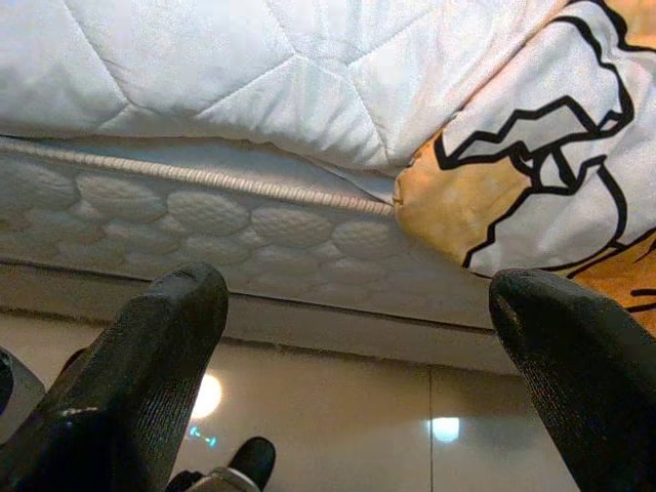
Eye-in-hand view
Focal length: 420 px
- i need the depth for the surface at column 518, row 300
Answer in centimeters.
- 9.0 cm from the camera.
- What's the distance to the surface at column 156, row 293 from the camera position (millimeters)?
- The depth is 76 mm.
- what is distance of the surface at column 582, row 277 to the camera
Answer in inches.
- Roughly 13.3 in from the viewpoint.
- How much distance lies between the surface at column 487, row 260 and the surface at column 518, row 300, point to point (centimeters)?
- Estimated: 23.7 cm.
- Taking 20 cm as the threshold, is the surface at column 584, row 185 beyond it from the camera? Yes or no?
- yes
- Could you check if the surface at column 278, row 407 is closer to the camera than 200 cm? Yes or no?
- yes
